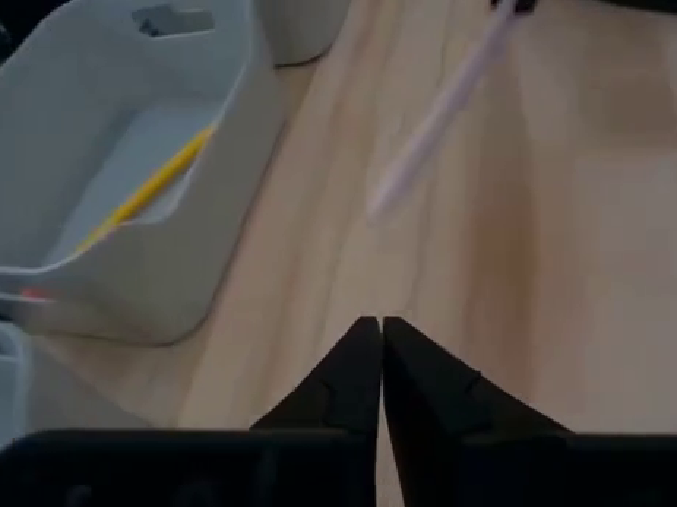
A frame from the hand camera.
Operator: Which is further into the scene, the point at [673, 351] or the point at [117, 50]?
Robot: point at [117, 50]
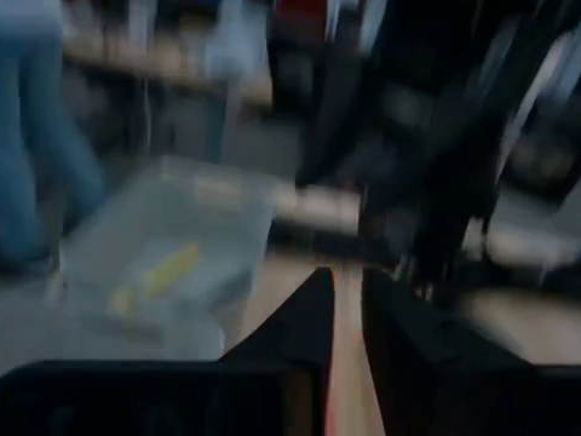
Operator: Which is further into the scene, the point at [498, 131] or the point at [93, 116]?
Robot: point at [93, 116]
